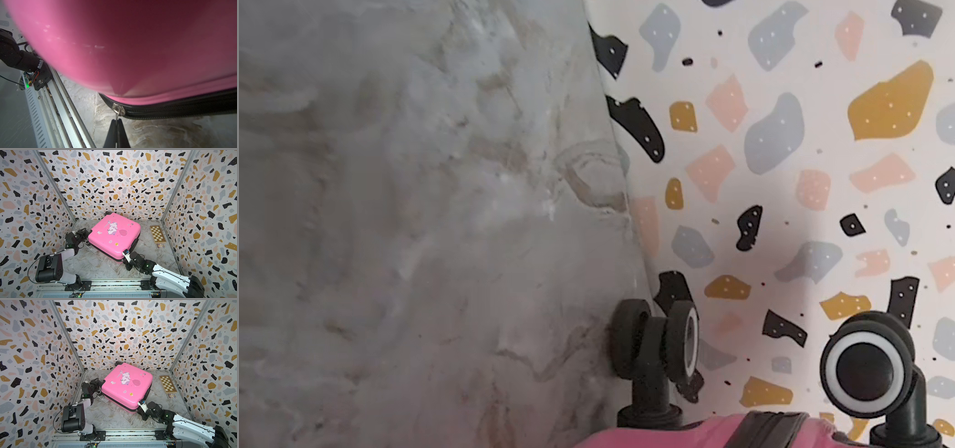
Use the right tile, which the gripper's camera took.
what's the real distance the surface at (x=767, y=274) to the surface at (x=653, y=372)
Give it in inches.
Roughly 6.2 inches in a straight line.
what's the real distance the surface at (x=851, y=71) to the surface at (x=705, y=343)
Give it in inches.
Roughly 10.4 inches in a straight line.
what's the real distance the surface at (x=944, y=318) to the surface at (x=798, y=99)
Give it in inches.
Roughly 8.0 inches in a straight line.
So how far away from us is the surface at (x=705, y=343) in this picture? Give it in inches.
I'd estimate 21.4 inches.
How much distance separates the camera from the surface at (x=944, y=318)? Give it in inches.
About 16.9 inches.
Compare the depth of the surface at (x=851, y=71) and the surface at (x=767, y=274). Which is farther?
Farther: the surface at (x=767, y=274)
